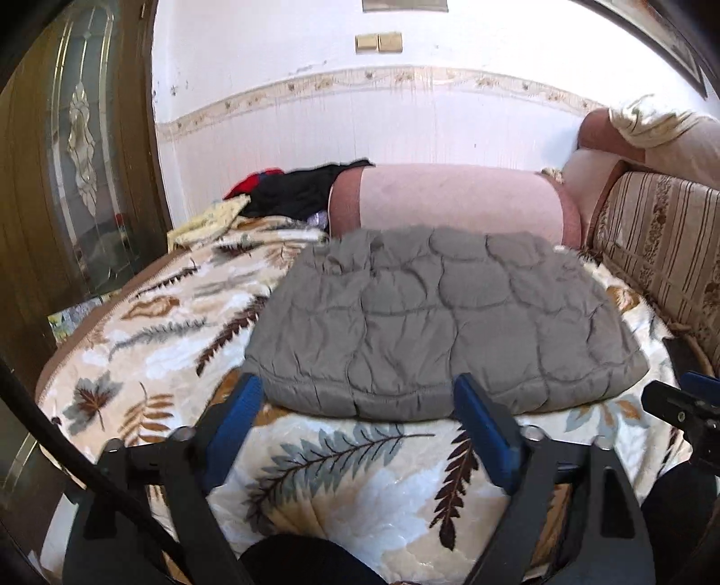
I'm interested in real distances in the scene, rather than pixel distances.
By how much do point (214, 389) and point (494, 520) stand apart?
35.2cm

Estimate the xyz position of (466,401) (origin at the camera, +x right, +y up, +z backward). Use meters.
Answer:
(0.039, -0.036, -0.090)

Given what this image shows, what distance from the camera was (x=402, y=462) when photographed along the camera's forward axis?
0.772 ft

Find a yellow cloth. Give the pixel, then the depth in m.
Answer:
(207,220), 0.850 m

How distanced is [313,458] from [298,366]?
0.317 ft

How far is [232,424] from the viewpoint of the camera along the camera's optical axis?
7.9 cm

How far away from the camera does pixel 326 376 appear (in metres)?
0.26

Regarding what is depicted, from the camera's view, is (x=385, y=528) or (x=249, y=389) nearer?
(x=249, y=389)

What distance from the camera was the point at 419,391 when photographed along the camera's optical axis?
0.24m

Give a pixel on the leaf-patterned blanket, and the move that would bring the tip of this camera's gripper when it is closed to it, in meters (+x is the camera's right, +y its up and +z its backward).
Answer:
[350,467], offset (-0.007, -0.126, -0.103)

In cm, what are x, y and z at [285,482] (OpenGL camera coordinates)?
(-7.1, -17.6, -22.0)

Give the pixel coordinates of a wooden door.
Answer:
(77, 149)

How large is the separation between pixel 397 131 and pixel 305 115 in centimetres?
35.3

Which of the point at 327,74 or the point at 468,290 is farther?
the point at 327,74

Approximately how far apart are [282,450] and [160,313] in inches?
17.00

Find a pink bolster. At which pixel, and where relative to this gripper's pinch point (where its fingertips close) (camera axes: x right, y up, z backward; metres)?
(450,197), offset (0.258, 0.324, -0.576)

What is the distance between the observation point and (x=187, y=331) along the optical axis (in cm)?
42.7

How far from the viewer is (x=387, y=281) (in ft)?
1.13

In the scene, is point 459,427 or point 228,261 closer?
point 459,427

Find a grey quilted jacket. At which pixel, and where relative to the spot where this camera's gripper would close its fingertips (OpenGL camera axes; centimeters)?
(440,319), offset (8.8, 1.5, -15.4)

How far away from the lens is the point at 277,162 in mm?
983

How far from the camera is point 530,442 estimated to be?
0.204 ft
